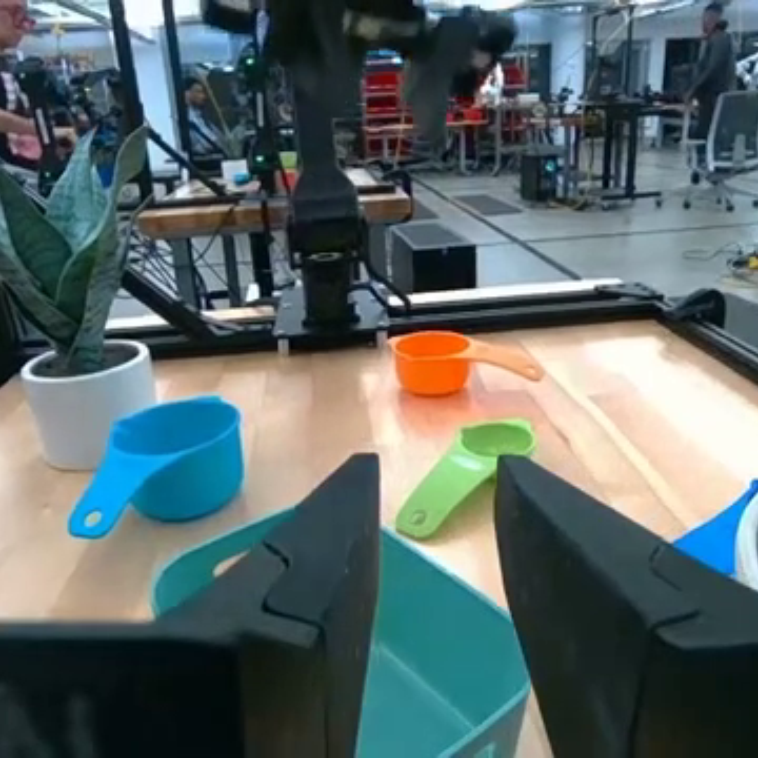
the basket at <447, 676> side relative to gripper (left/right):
Right
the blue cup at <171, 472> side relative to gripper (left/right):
Left
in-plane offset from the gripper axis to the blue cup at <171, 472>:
Left 0.141 m, down 0.148 m
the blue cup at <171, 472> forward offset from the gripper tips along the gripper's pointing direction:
0.281 m
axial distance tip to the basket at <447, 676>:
0.131 m
